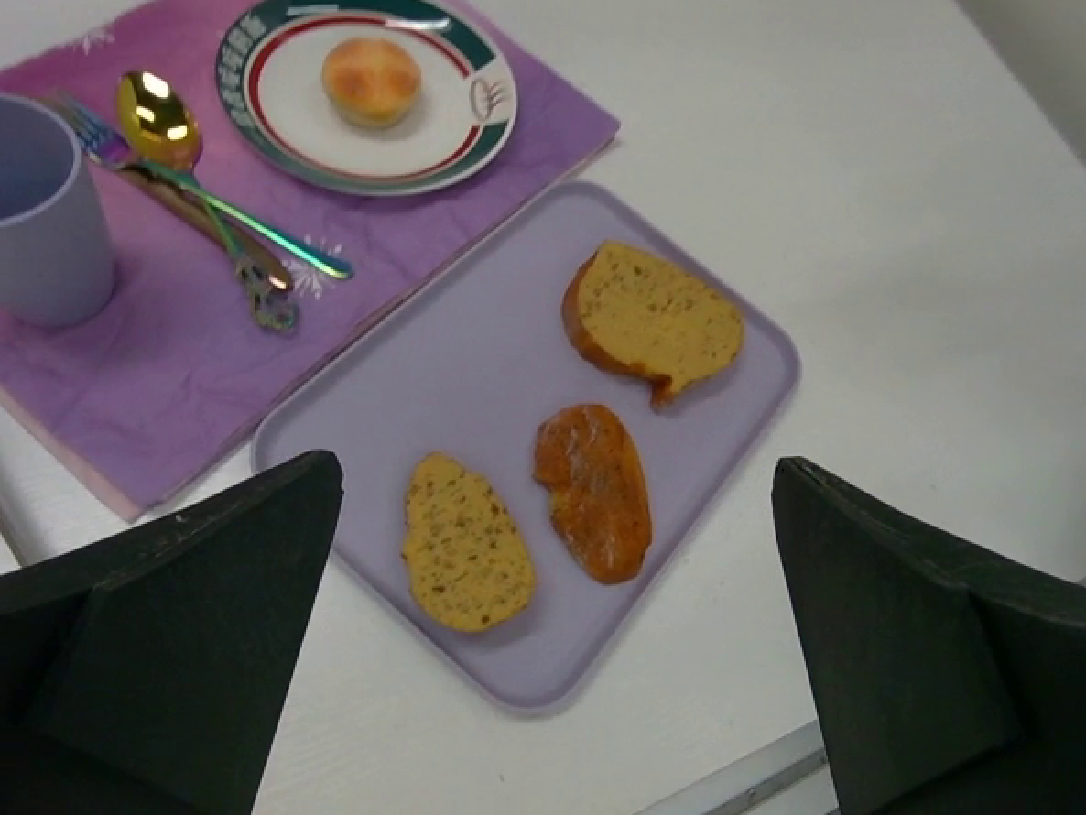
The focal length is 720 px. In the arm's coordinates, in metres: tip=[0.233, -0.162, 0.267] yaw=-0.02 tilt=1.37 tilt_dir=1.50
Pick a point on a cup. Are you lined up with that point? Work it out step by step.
Cup: pixel (55, 237)
Where the gripper would land if lowered vertically: (445, 642)
Offset right in the image ~ -0.200 m
Offset up in the image ~ 0.157 m
Image right, in the arm's axes = (cos(yaw), sin(yaw)) = (cos(-0.02), sin(-0.02)) = (1.000, -0.020)
Image up, in the arm's axes = (-sin(yaw), cos(yaw)) = (0.020, 1.000)
Move = offset right * image right + offset up * image up = -0.200 * (1.000, -0.020) + 0.157 * (0.020, 1.000) = (-0.197, 0.161) m
Goal = tip + move = (0.233, -0.162) + (-0.197, 0.161) = (0.036, -0.001) m
Length of the move = sqrt((-0.197)**2 + 0.161**2) = 0.254 m
Lined up (within 0.02 m)? 0.254 >= 0.02, so no
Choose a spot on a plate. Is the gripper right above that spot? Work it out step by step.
Plate: pixel (458, 127)
Where the gripper would land if lowered vertically: (445, 642)
Offset right in the image ~ -0.023 m
Offset up in the image ~ 0.346 m
Image right, in the arm's axes = (cos(yaw), sin(yaw)) = (cos(-0.02), sin(-0.02)) = (1.000, -0.020)
Image up, in the arm's axes = (-sin(yaw), cos(yaw)) = (0.020, 1.000)
Move = offset right * image right + offset up * image up = -0.023 * (1.000, -0.020) + 0.346 * (0.020, 1.000) = (-0.016, 0.346) m
Goal = tip + move = (0.233, -0.162) + (-0.016, 0.346) = (0.217, 0.184) m
Length of the move = sqrt((-0.016)**2 + 0.346**2) = 0.346 m
Lined up (within 0.02 m)? 0.346 >= 0.02, so no
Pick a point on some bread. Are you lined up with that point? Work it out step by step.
Bread: pixel (588, 466)
Where the gripper would land if lowered vertically: (445, 642)
Offset right in the image ~ 0.068 m
Offset up in the image ~ 0.092 m
Image right, in the arm's axes = (cos(yaw), sin(yaw)) = (cos(-0.02), sin(-0.02)) = (1.000, -0.020)
Image up, in the arm's axes = (-sin(yaw), cos(yaw)) = (0.020, 1.000)
Move = offset right * image right + offset up * image up = 0.068 * (1.000, -0.020) + 0.092 * (0.020, 1.000) = (0.070, 0.091) m
Goal = tip + move = (0.233, -0.162) + (0.070, 0.091) = (0.303, -0.071) m
Length of the move = sqrt(0.070**2 + 0.091**2) = 0.115 m
Lined up (within 0.02 m)? 0.115 >= 0.02, so no
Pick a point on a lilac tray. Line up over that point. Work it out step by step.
Lilac tray: pixel (462, 374)
Where the gripper would land if lowered vertically: (445, 642)
Offset right in the image ~ -0.004 m
Offset up in the image ~ 0.154 m
Image right, in the arm's axes = (cos(yaw), sin(yaw)) = (cos(-0.02), sin(-0.02)) = (1.000, -0.020)
Image up, in the arm's axes = (-sin(yaw), cos(yaw)) = (0.020, 1.000)
Move = offset right * image right + offset up * image up = -0.004 * (1.000, -0.020) + 0.154 * (0.020, 1.000) = (-0.001, 0.154) m
Goal = tip + move = (0.233, -0.162) + (-0.001, 0.154) = (0.232, -0.008) m
Length of the move = sqrt((-0.001)**2 + 0.154**2) = 0.154 m
Lined up already (within 0.02 m)? 0.154 >= 0.02, so no
